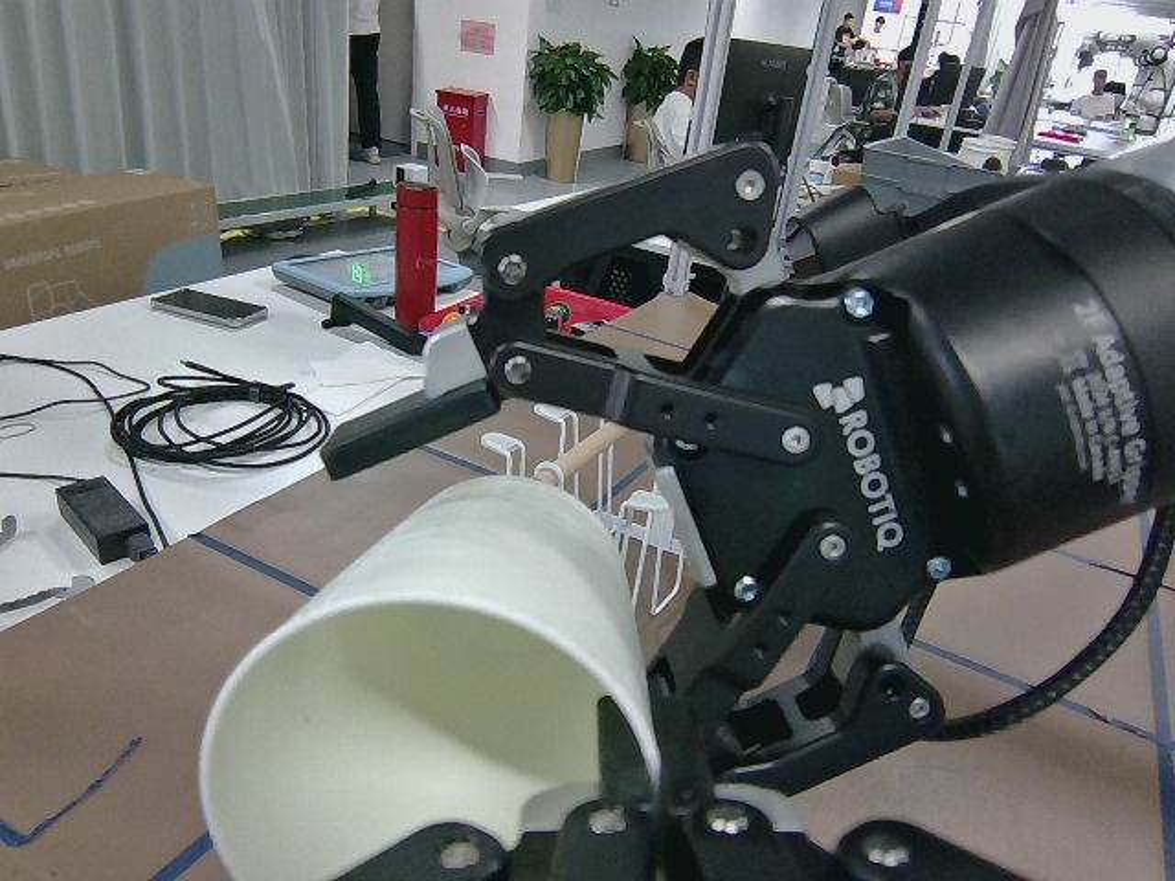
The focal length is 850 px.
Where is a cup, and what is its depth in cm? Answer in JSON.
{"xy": [426, 696], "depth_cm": 20.8}
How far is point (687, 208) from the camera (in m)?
0.164
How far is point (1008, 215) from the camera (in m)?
0.172
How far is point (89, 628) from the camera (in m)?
0.584
